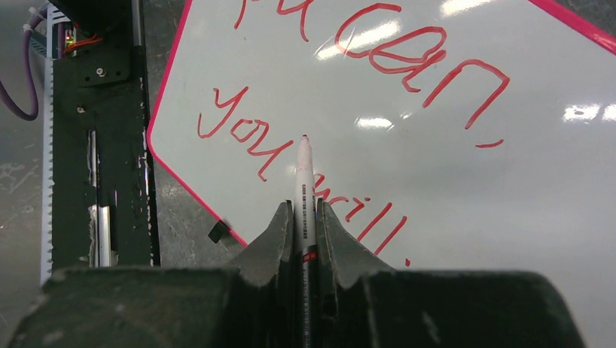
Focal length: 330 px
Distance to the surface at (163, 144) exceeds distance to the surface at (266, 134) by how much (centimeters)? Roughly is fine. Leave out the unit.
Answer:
7
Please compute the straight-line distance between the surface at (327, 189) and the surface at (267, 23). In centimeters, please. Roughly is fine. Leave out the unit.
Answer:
14
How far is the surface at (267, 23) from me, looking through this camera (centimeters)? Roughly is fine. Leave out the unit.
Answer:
25
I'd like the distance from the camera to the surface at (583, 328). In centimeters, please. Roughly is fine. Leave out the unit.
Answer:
21
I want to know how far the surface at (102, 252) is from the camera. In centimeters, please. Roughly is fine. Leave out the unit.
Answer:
37
